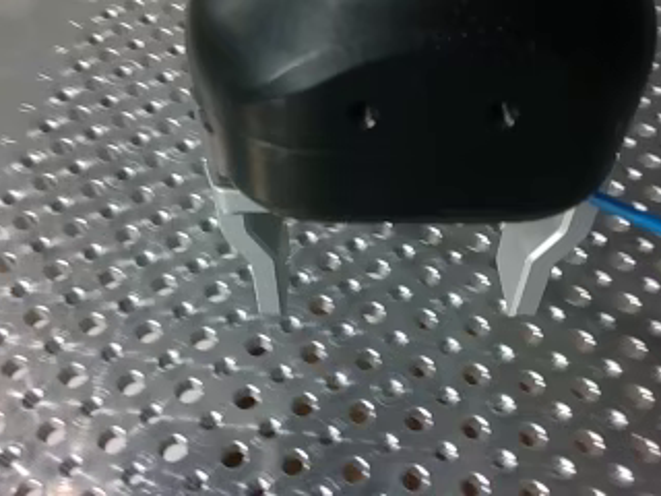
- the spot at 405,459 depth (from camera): 8.2 inches
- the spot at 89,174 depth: 10.5 inches
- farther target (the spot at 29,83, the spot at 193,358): the spot at 29,83
